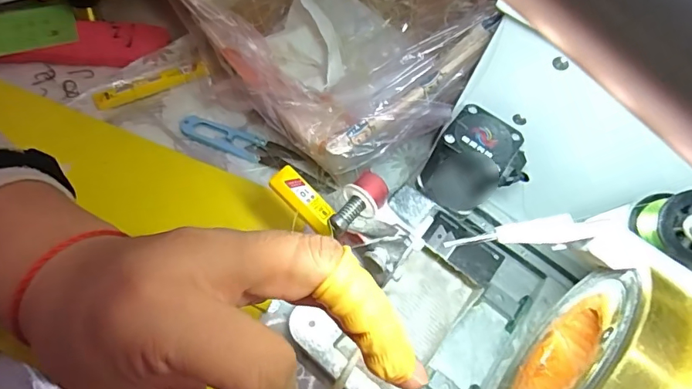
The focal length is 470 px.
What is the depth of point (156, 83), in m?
0.397
